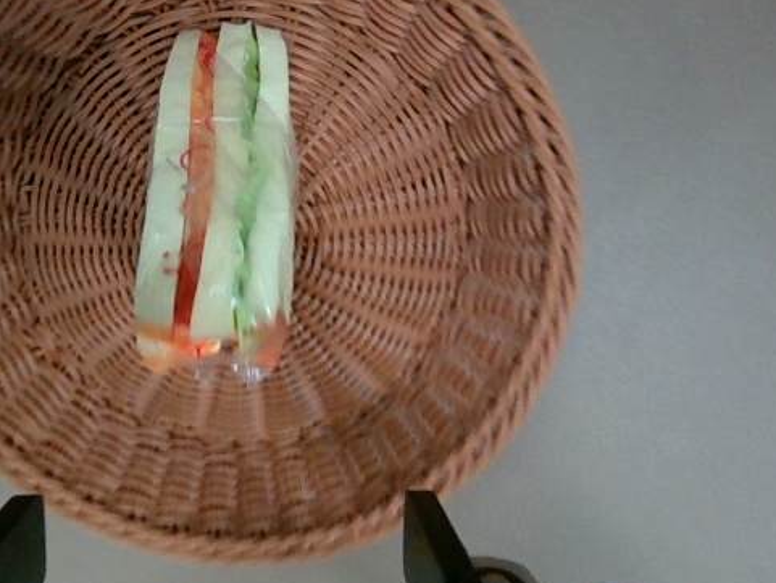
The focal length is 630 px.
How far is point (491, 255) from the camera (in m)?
0.290
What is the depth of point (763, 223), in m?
0.311
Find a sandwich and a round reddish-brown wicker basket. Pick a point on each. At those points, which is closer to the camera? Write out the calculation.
Sandwich: pixel (215, 222), depth ≈ 24.2 cm
Round reddish-brown wicker basket: pixel (438, 264), depth ≈ 30.1 cm
Depths: 24.2 < 30.1
Closer: sandwich
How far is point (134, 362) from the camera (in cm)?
30.8
